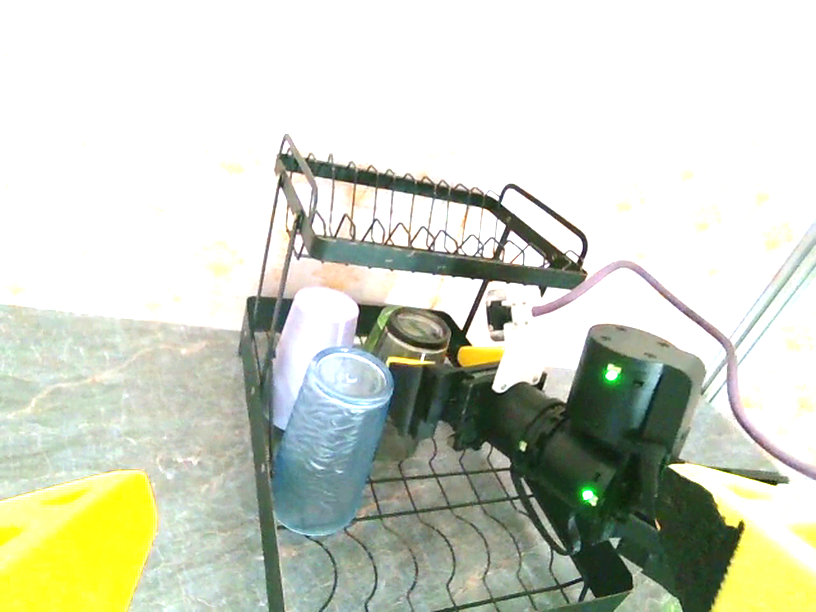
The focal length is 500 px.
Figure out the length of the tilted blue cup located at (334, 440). 16.3 centimeters
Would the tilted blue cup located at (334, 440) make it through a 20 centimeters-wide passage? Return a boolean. true
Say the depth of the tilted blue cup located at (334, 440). 37.4 centimeters
